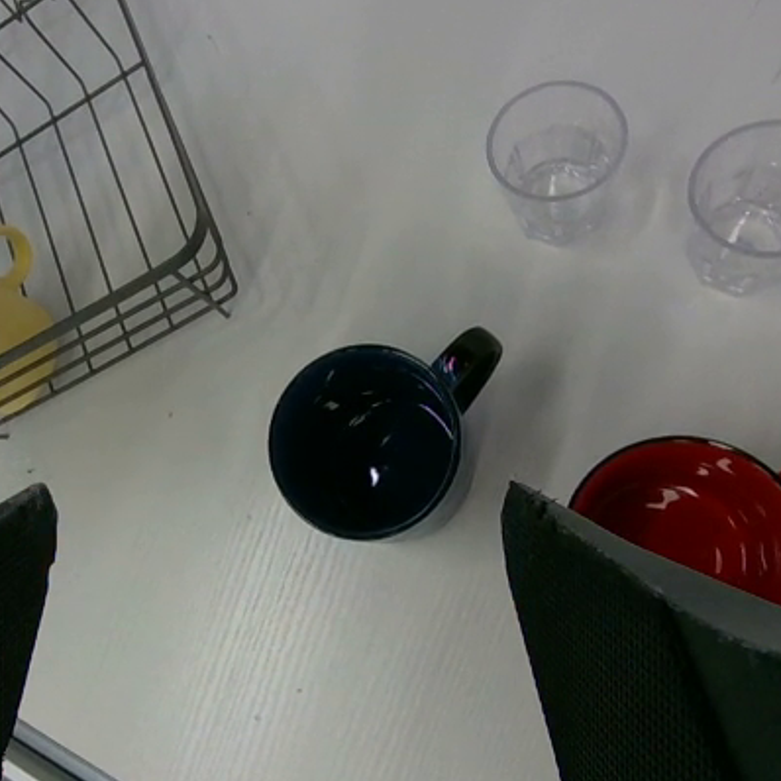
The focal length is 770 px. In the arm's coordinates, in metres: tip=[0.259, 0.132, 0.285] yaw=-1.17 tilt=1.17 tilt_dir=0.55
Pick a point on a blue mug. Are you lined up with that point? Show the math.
Blue mug: pixel (367, 440)
Where the gripper would land if lowered vertically: (458, 568)
Gap right in the image ≈ -0.042 m
Gap up in the image ≈ 0.069 m
Image right, in the arm's axes = (cos(yaw), sin(yaw)) = (cos(-1.17), sin(-1.17)) = (0.390, -0.921)
Image up, in the arm's axes = (-sin(yaw), cos(yaw)) = (0.921, 0.390)
Move = gap right × image right + gap up × image up = -0.042 × (0.390, -0.921) + 0.069 × (0.921, 0.390) = (0.047, 0.066) m
New position = tip + move = (0.259, 0.132) + (0.047, 0.066) = (0.306, 0.198) m
Length of the move = √(0.047² + 0.066²) = 0.081 m
Lined up (within 0.02 m)? 0.081 ≥ 0.02, so no
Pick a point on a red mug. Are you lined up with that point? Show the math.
Red mug: pixel (695, 520)
Where the gripper would land if lowered vertically: (458, 568)
Gap right in the image ≈ 0.112 m
Gap up in the image ≈ 0.018 m
Image right, in the arm's axes = (cos(yaw), sin(yaw)) = (cos(-1.17), sin(-1.17)) = (0.390, -0.921)
Image up, in the arm's axes = (-sin(yaw), cos(yaw)) = (0.921, 0.390)
Move = gap right × image right + gap up × image up = 0.112 × (0.390, -0.921) + 0.018 × (0.921, 0.390) = (0.060, -0.096) m
New position = tip + move = (0.259, 0.132) + (0.060, -0.096) = (0.319, 0.036) m
Length of the move = √(0.060² + (-0.096)²) = 0.113 m
Lined up (within 0.02 m)? 0.113 ≥ 0.02, so no
